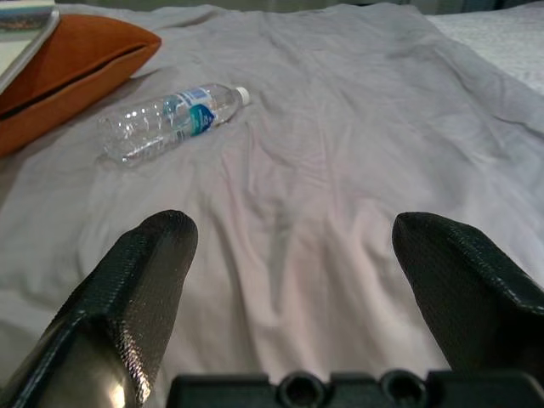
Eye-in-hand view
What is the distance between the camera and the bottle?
~41 cm

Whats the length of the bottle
~21 cm

